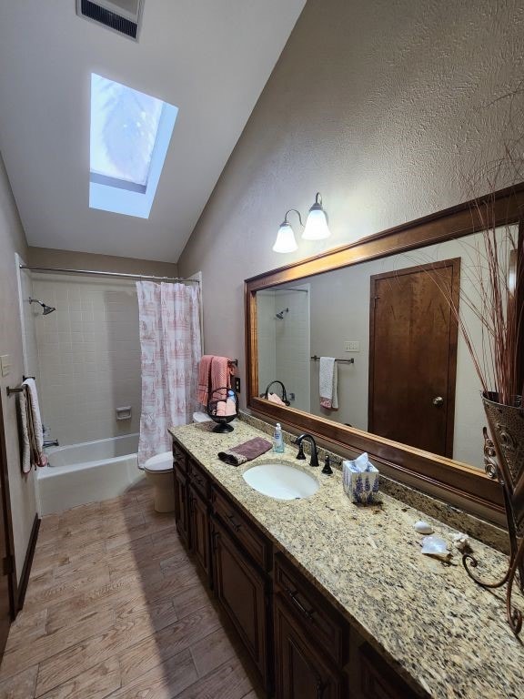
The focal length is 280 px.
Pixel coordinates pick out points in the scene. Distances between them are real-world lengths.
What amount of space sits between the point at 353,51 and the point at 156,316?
227 cm

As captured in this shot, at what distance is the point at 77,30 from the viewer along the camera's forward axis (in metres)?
1.42

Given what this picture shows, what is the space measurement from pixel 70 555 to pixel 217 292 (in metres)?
2.18

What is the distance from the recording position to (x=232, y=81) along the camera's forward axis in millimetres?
1724

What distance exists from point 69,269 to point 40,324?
2.23 ft

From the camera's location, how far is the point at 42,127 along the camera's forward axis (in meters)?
1.77

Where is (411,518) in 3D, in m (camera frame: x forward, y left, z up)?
(0.97, -0.52, -0.58)

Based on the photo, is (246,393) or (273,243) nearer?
(273,243)

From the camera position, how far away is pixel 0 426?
1.37 meters

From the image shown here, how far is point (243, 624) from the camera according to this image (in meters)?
1.18

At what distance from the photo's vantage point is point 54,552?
6.26 feet

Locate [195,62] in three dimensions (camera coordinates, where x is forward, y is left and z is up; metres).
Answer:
(1.62, 0.39, 1.67)

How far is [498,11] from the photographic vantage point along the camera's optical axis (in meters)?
0.77

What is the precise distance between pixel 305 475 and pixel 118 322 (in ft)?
9.17

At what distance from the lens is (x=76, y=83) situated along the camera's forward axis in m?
1.62

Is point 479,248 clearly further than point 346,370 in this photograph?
No

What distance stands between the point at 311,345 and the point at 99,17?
1962 millimetres

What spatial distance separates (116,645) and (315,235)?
215 cm

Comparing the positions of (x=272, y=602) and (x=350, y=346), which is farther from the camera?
(x=350, y=346)

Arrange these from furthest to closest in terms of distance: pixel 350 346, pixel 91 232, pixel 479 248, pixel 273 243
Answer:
pixel 91 232
pixel 273 243
pixel 350 346
pixel 479 248

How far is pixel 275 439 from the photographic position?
158cm

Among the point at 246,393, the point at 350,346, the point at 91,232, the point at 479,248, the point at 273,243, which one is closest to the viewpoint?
the point at 479,248

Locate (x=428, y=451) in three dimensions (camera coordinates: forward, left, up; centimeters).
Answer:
(101, -60, -37)
